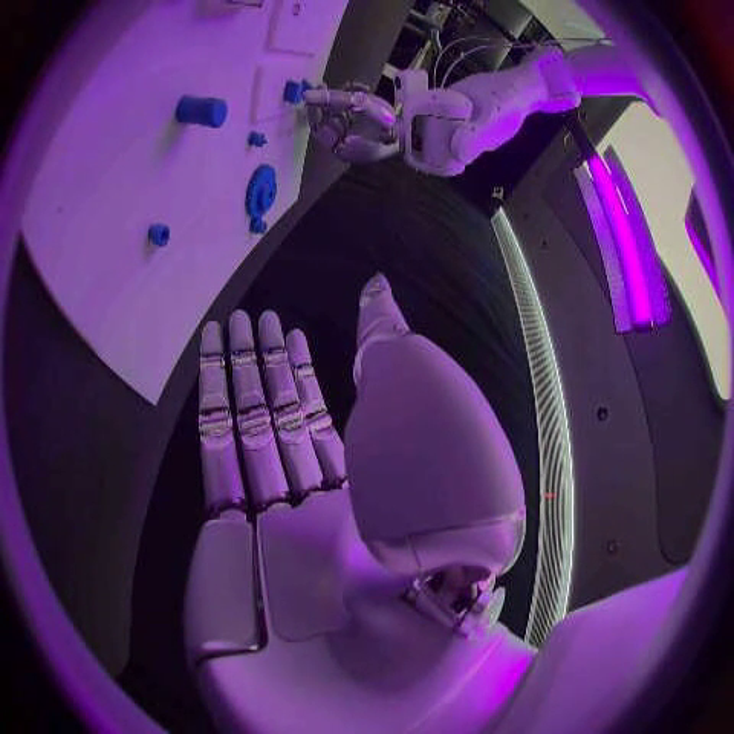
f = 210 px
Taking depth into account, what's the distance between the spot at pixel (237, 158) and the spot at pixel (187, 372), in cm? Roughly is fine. 23 cm.
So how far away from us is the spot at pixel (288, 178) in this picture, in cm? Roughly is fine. 28 cm.
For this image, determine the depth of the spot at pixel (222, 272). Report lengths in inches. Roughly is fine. 9 in.
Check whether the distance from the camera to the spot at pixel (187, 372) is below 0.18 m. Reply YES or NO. NO.
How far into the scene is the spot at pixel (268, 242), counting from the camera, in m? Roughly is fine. 0.35 m.
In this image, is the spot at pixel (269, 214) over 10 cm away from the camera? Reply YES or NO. YES.
